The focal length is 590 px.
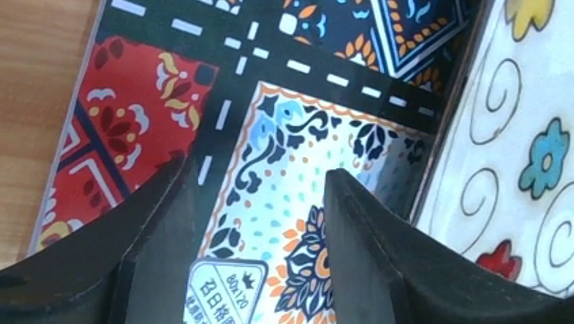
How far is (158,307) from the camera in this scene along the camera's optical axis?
0.328 ft

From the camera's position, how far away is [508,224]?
25.2 centimetres

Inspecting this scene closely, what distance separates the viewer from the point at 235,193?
17.0 cm

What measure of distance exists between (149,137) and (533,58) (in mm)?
158

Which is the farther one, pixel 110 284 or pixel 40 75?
pixel 40 75

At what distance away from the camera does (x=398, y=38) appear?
192mm

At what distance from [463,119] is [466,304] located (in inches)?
6.00

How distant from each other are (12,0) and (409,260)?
95 mm

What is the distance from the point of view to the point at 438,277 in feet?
0.263

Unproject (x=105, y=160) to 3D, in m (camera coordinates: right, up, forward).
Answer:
(-0.044, 0.000, 0.142)

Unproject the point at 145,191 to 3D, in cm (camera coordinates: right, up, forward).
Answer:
(-2.8, -0.6, 11.8)

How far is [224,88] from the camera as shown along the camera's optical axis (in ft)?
0.514

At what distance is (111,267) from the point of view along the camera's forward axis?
8.1cm

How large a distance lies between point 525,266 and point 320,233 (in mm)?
123

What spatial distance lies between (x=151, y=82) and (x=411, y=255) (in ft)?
0.267

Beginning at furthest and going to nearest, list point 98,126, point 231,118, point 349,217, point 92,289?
point 231,118 > point 98,126 > point 349,217 > point 92,289

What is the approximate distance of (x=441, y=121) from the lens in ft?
0.716

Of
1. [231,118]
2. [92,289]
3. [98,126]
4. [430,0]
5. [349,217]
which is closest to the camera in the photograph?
[92,289]

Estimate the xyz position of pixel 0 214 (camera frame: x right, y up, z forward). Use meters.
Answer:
(-0.065, -0.012, 0.131)

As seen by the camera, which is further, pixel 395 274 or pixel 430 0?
pixel 430 0

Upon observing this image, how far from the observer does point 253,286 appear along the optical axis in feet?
0.610

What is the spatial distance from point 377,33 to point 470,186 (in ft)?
0.250

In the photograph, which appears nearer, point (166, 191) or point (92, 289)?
point (92, 289)
